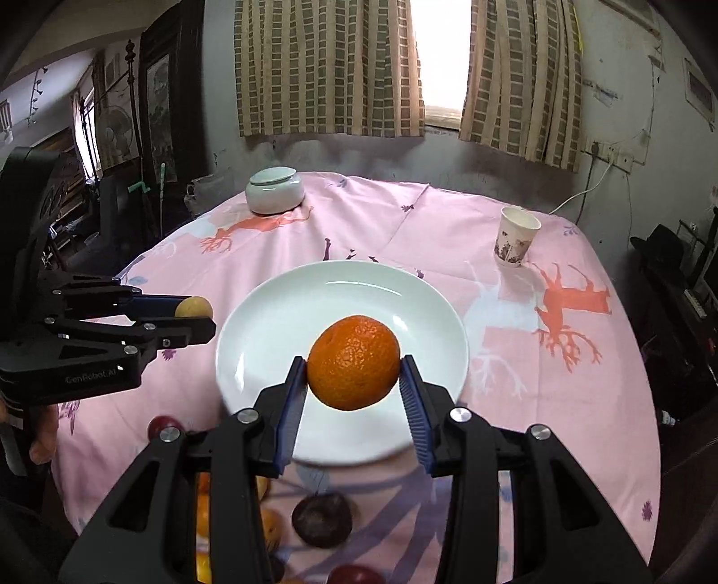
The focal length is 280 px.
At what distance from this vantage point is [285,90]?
98.9cm

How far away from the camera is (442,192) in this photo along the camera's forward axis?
0.63 metres

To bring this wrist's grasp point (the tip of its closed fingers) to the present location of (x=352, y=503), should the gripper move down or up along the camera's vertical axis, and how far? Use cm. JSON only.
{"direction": "down", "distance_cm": 13.0}

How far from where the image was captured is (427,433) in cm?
7.0

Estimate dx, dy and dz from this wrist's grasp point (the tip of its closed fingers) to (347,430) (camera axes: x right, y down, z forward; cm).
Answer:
(-0.8, 8.2, 9.0)

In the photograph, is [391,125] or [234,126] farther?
[234,126]

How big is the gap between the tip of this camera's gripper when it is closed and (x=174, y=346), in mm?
105

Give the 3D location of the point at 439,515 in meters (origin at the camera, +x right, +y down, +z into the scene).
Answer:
(0.067, 0.174, 0.158)

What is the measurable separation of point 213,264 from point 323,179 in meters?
0.44

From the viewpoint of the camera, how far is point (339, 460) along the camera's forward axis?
6.84 inches

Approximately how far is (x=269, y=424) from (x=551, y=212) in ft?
3.90

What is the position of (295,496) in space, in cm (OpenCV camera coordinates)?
(-4.9, 16.5, 17.6)

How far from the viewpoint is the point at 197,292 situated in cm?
37.3

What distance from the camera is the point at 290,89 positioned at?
98.9cm

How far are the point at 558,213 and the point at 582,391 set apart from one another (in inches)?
38.28

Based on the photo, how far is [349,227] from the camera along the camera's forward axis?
0.51m

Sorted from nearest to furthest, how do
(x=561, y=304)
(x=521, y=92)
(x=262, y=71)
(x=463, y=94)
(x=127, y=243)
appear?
1. (x=561, y=304)
2. (x=521, y=92)
3. (x=463, y=94)
4. (x=262, y=71)
5. (x=127, y=243)

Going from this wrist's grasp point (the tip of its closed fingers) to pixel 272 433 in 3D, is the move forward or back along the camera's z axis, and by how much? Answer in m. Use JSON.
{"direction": "back", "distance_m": 0.061}

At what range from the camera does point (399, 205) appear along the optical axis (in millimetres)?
570

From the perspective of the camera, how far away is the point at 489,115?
2.423ft

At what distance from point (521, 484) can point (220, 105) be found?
5.878 feet

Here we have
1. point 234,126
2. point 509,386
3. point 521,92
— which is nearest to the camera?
point 509,386

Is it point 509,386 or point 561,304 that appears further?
point 561,304

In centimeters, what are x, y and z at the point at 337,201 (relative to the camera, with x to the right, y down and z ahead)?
(-4.1, -20.6, 59.7)

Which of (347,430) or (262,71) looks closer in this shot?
(347,430)

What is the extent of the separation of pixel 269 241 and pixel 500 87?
35.45 inches

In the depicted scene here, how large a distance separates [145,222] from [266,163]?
1.07 metres
